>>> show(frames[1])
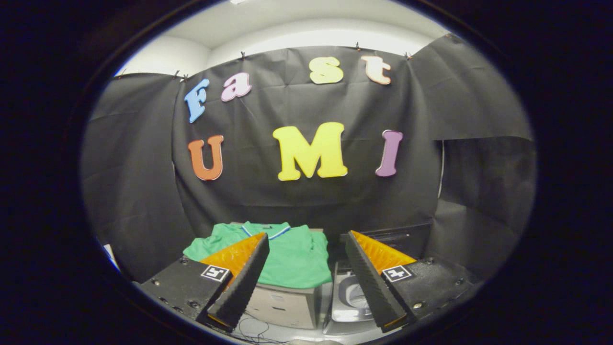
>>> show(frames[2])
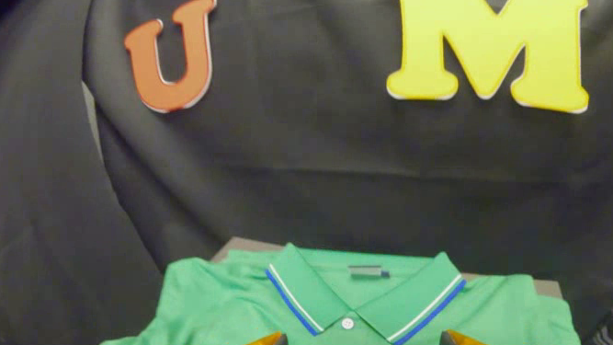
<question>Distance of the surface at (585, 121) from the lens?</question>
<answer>15.0 inches or so.</answer>
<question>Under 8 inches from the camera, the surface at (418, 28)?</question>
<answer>no</answer>
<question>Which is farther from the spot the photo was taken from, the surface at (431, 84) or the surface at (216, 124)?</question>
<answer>The surface at (216, 124).</answer>
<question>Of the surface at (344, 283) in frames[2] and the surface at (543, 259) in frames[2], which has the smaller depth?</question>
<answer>The surface at (344, 283) in frames[2] is closer.</answer>
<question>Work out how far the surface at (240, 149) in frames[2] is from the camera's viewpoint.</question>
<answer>It's about 27.3 inches away.</answer>
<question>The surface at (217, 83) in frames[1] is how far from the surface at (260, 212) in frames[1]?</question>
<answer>Straight line: 41.1 inches.</answer>
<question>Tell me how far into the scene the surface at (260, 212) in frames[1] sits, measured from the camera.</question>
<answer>Roughly 36.2 inches.</answer>
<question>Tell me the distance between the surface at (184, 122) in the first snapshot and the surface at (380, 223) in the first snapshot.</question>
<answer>About 62.1 inches apart.</answer>
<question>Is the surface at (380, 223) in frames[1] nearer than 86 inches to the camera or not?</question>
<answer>yes</answer>
